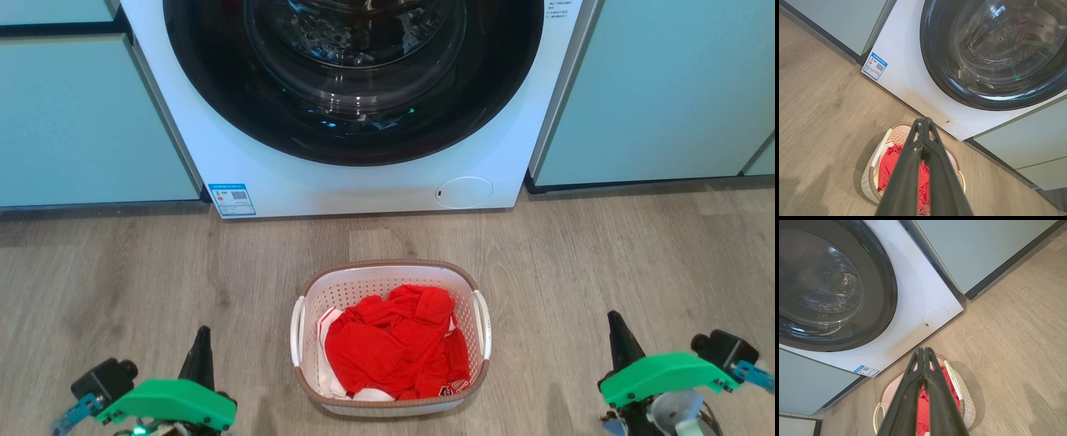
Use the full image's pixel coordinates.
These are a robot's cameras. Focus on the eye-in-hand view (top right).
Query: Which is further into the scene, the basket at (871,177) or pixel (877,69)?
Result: pixel (877,69)
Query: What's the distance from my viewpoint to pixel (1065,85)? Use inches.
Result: 16.4 inches
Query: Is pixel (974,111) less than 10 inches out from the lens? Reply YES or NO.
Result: NO
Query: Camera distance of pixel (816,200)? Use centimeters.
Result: 37.3 centimeters
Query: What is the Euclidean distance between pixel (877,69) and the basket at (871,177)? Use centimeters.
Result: 40.2 centimeters
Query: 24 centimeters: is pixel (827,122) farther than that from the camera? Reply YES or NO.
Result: YES
